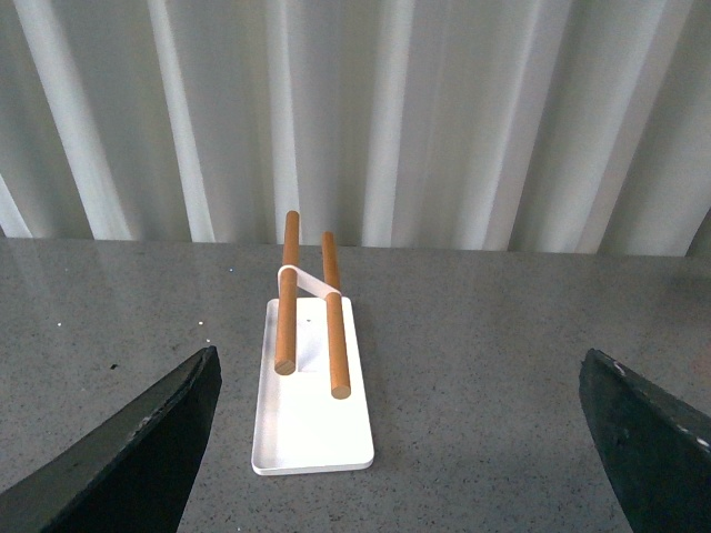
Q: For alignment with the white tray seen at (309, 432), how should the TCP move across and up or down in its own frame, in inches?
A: Left 2.0 in, down 10.3 in.
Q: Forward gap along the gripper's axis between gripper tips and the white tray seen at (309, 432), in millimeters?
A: Around 202 mm.
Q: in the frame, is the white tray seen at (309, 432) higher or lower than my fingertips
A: Lower.
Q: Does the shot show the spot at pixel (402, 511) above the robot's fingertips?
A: No.
